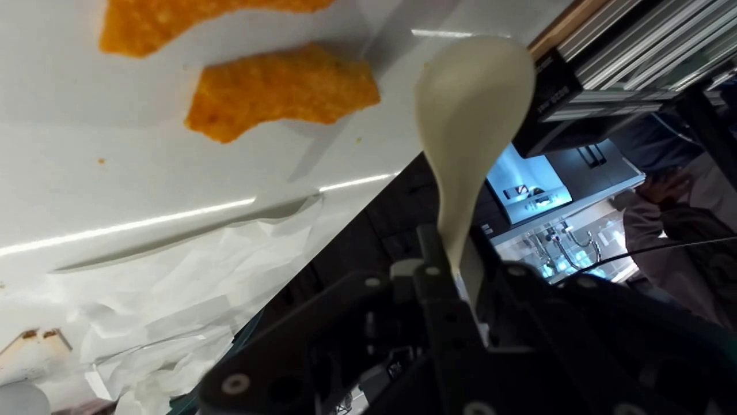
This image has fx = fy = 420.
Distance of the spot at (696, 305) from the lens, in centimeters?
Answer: 129.5 centimeters
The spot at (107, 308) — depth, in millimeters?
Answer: 222 millimeters
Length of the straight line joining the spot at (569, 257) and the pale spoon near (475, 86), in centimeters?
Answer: 313.1 centimeters
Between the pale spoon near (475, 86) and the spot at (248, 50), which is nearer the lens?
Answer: The spot at (248, 50)
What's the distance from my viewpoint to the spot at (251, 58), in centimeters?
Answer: 10.5 centimeters
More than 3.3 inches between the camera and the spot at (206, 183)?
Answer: Yes
